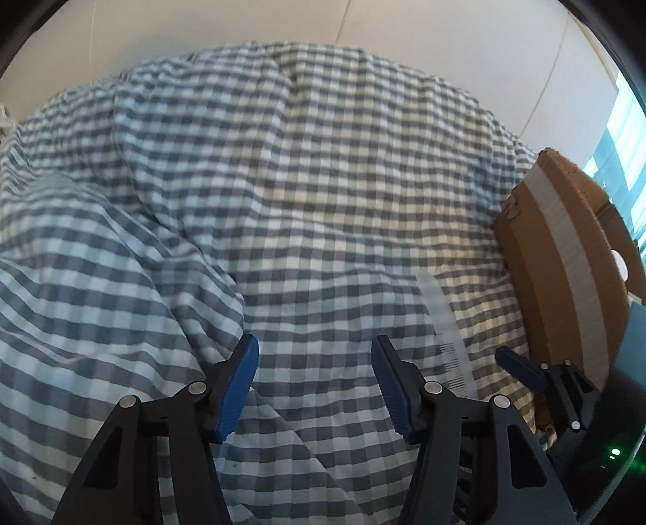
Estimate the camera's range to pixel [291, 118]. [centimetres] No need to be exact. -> 21 centimetres.
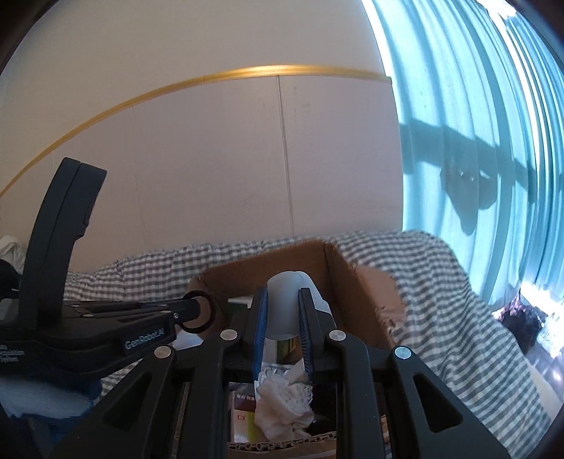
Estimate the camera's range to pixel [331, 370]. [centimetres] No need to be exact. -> 7 centimetres.
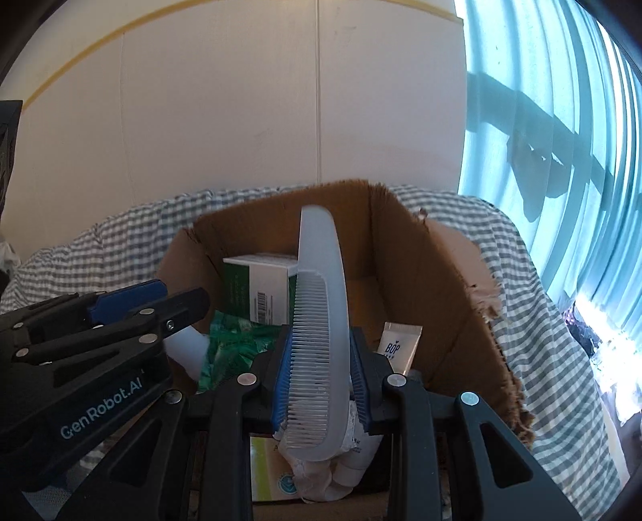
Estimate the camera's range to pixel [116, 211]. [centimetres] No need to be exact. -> 40 centimetres.
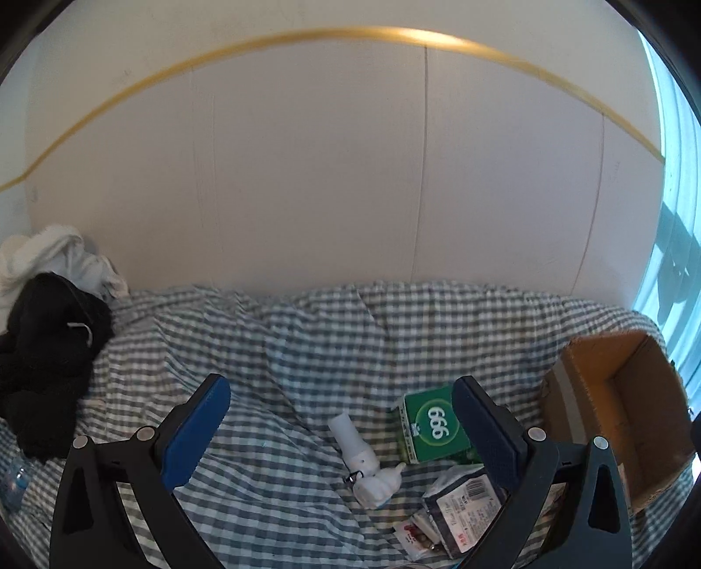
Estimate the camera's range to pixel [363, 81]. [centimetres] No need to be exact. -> 31 centimetres.
